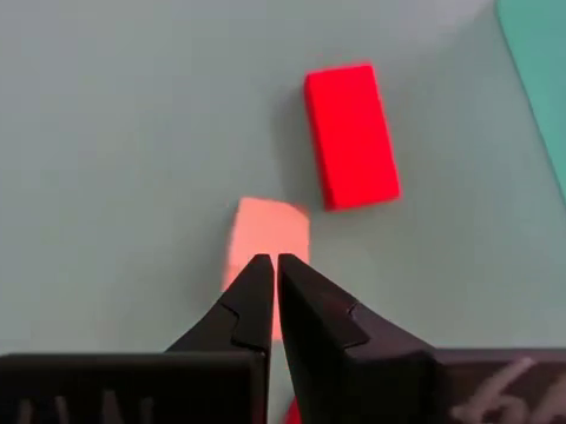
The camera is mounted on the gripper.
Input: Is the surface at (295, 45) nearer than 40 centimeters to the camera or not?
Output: yes
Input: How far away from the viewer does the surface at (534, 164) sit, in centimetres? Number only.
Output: 18.8
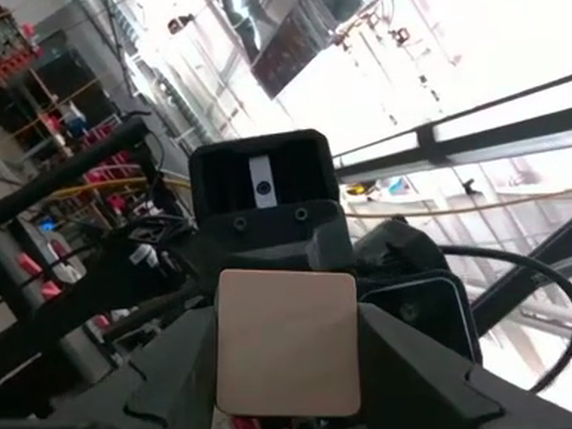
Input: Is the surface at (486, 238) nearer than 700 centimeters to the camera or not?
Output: yes
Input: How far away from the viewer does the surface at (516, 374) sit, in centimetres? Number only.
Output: 389.1
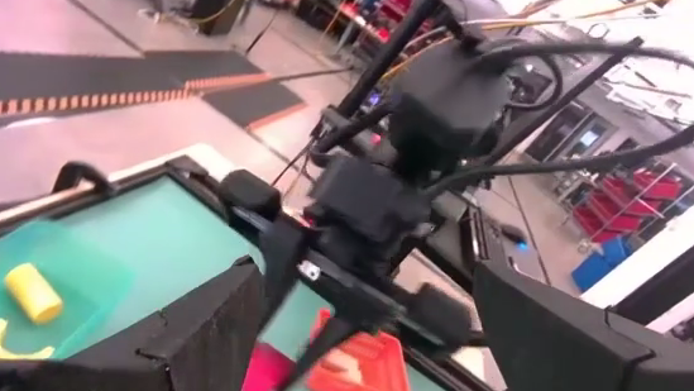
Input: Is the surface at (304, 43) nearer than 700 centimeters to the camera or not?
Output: yes
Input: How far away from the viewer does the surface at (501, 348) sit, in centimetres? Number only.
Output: 9.3
